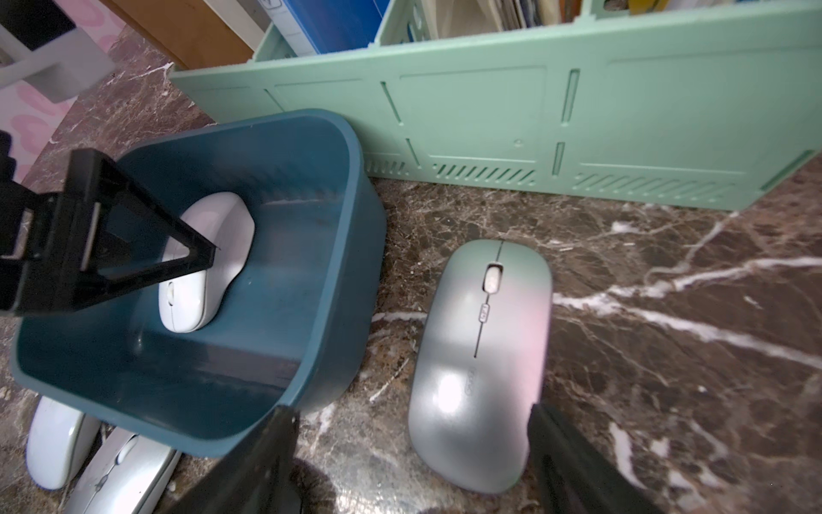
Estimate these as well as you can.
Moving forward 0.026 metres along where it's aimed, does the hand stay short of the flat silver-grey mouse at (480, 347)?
yep
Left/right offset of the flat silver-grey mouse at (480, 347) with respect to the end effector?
right 1.3 inches
